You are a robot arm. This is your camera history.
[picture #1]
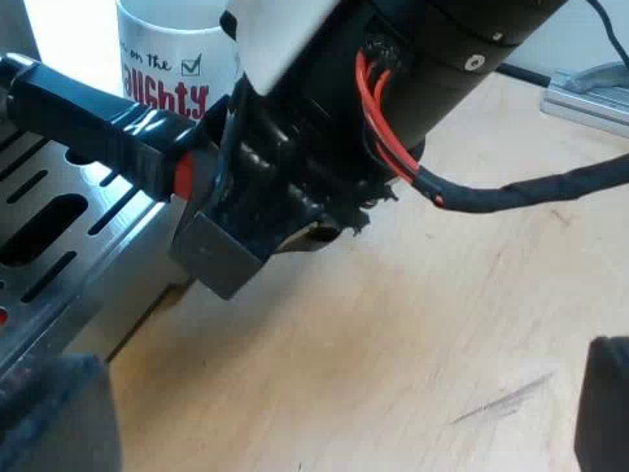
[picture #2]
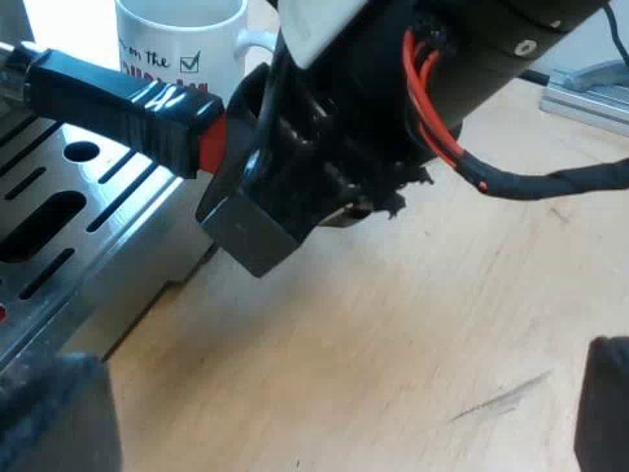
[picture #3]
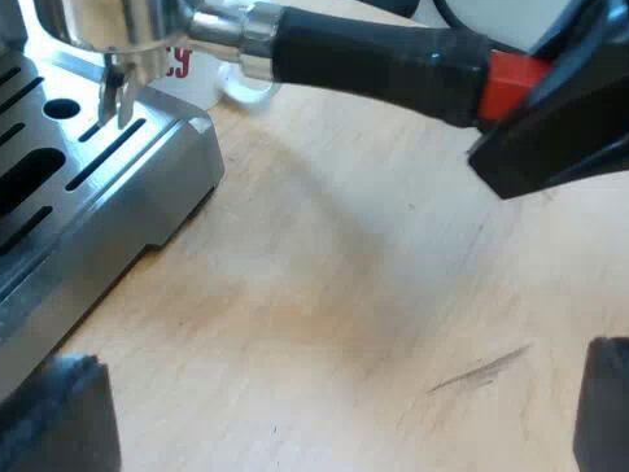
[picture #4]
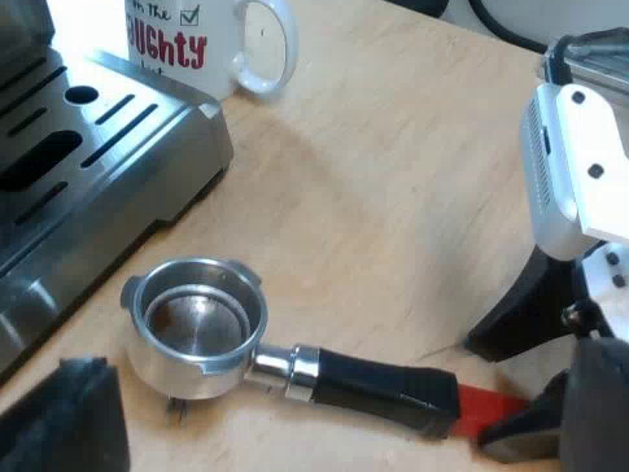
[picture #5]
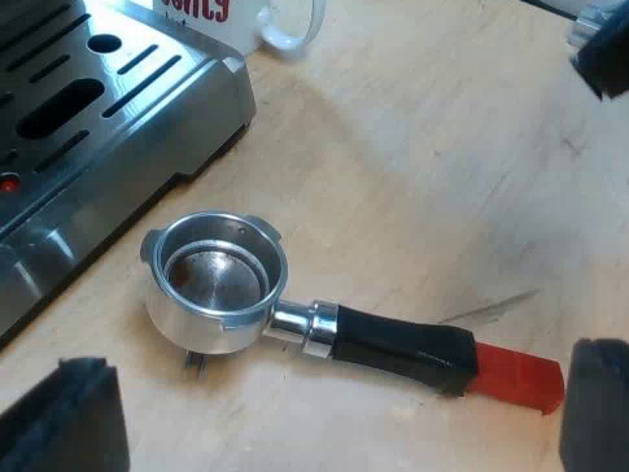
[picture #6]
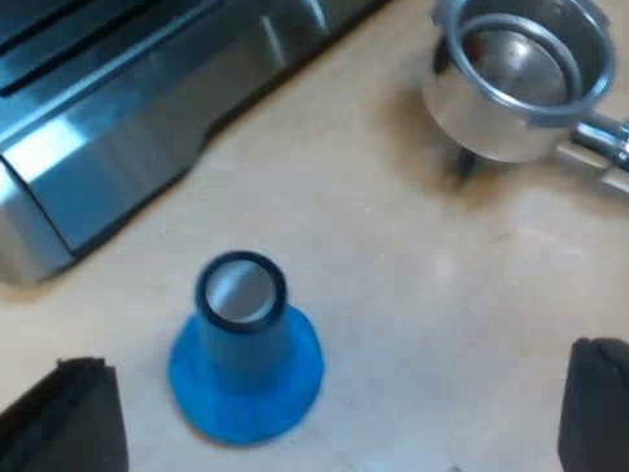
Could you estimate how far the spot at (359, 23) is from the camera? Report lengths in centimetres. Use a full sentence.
The depth at the spot at (359, 23) is 34.8 cm.
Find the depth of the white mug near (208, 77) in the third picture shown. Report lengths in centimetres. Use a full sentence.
The white mug near (208, 77) in the third picture shown appears at a camera distance of 50.3 cm.
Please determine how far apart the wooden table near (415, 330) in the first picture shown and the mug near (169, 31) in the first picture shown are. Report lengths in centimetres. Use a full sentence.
The 3D distance between the wooden table near (415, 330) in the first picture shown and the mug near (169, 31) in the first picture shown comes to 22.1 cm.
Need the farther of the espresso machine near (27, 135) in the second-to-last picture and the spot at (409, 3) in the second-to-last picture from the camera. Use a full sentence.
Looking at the espresso machine near (27, 135) in the second-to-last picture and the spot at (409, 3) in the second-to-last picture, the one further back is the spot at (409, 3) in the second-to-last picture.
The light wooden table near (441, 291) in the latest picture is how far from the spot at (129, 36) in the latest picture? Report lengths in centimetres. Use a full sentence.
The 3D distance between the spot at (129, 36) in the latest picture and the light wooden table near (441, 291) in the latest picture comes to 14.0 cm.
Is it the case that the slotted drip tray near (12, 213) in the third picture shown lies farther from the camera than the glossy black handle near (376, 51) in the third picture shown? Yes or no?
Yes.
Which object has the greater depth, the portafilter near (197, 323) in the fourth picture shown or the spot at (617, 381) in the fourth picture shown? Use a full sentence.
Of the portafilter near (197, 323) in the fourth picture shown and the spot at (617, 381) in the fourth picture shown, the one sitting further away is the portafilter near (197, 323) in the fourth picture shown.
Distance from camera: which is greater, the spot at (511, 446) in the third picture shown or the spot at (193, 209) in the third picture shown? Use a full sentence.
From the camera's viewpoint, the farther of the spot at (511, 446) in the third picture shown and the spot at (193, 209) in the third picture shown is the spot at (193, 209) in the third picture shown.
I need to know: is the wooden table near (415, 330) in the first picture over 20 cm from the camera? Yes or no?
Yes.
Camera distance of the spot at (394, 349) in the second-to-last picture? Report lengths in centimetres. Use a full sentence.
The estimated depth of the spot at (394, 349) in the second-to-last picture from the camera is 36.3 cm.
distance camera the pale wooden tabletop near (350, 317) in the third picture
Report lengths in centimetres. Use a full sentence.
Relative to the camera, the pale wooden tabletop near (350, 317) in the third picture sits at a depth of 42.0 cm.
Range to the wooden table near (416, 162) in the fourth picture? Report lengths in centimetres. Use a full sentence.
The distance between the lens and the wooden table near (416, 162) in the fourth picture is 53.2 cm.
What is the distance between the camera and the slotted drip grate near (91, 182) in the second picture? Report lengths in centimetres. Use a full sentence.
The depth of the slotted drip grate near (91, 182) in the second picture is 40.8 cm.
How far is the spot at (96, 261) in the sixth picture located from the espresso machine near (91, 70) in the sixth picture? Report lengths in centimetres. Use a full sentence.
Taking depth into account, the spot at (96, 261) in the sixth picture and the espresso machine near (91, 70) in the sixth picture are 6.9 cm apart.
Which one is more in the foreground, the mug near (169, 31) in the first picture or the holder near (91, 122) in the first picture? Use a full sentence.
From the camera's viewpoint, the closer of the mug near (169, 31) in the first picture and the holder near (91, 122) in the first picture is the holder.
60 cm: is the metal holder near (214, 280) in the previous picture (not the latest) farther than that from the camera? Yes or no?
No.
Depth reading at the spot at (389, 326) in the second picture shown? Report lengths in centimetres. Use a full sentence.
The spot at (389, 326) in the second picture shown lies at roughly 43.5 cm from the camera.
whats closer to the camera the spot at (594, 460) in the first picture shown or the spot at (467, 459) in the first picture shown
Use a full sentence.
Of the spot at (594, 460) in the first picture shown and the spot at (467, 459) in the first picture shown, the camera is closer to the spot at (594, 460) in the first picture shown.
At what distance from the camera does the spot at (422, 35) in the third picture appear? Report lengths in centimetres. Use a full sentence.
From the lens, the spot at (422, 35) in the third picture is about 26.4 cm away.
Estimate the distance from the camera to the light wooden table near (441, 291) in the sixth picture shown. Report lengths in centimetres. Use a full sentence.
Relative to the camera, the light wooden table near (441, 291) in the sixth picture shown sits at a depth of 28.6 cm.
